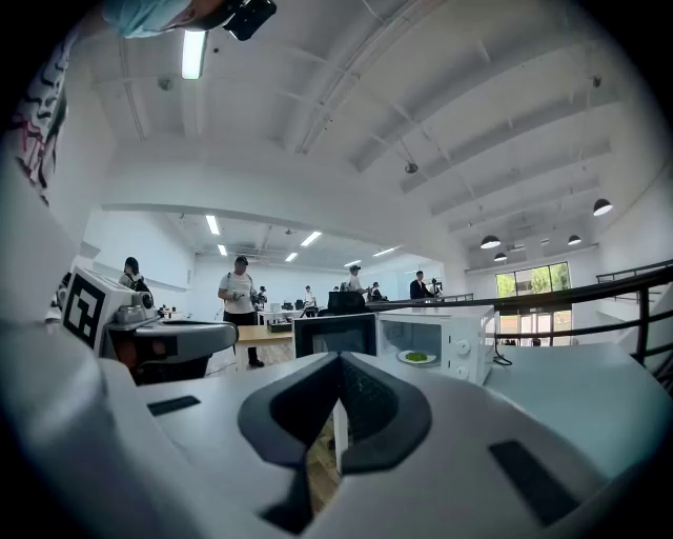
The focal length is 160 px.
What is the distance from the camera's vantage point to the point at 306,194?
2343 millimetres

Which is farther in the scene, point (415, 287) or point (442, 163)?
point (415, 287)

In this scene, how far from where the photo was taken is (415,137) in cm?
208.6

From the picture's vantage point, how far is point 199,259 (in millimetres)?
4566

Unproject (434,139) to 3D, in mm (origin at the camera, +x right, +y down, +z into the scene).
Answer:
(1697, -2329, 2060)

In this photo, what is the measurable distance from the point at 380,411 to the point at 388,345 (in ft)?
2.436

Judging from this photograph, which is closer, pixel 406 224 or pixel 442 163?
pixel 442 163

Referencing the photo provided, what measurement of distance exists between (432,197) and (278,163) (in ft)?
12.078

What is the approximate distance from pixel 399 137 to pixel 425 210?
2620 mm

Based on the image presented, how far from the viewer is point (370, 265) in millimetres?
5696

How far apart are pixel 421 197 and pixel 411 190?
1.817 ft

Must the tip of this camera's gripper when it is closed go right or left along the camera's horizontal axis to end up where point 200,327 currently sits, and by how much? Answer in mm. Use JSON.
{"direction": "left", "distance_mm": 119}

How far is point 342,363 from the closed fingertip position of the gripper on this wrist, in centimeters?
1.6

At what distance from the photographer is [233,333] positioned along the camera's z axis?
0.445ft

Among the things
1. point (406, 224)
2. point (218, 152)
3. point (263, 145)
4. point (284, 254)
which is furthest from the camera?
point (284, 254)

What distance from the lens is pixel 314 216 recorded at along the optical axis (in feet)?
7.815

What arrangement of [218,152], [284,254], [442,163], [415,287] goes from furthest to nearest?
[284,254] > [415,287] > [442,163] > [218,152]

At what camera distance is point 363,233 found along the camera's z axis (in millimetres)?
2879

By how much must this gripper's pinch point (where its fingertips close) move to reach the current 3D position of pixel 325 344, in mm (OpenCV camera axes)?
(-45, 235, 482)

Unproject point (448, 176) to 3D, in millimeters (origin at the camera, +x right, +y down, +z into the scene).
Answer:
(2436, -2109, 2793)

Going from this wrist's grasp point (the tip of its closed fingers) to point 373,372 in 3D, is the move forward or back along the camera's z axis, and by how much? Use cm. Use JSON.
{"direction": "back", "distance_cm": 3.2}

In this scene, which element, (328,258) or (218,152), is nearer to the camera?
(218,152)

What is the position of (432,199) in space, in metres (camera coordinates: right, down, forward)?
(2.488, -1.902, 3.629)

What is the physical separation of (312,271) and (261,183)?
13.401ft

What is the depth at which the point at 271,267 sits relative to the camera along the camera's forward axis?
5417 millimetres

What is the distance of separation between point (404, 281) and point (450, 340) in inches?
207.65

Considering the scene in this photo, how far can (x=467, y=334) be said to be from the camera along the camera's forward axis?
0.336 meters
